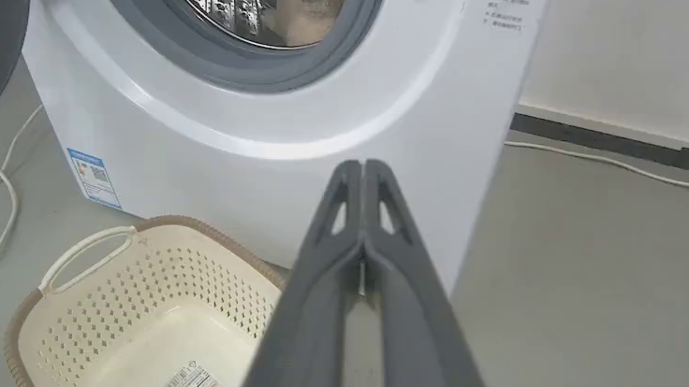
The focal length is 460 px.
Is point (35, 24) out past 100 centimeters from the camera?
A. Yes
B. No

B.

Is point (479, 1) out past 17 centimeters from the camera?
A. Yes
B. No

A.

Is point (652, 207) out past 200 centimeters from the camera?
A. No
B. Yes

A.

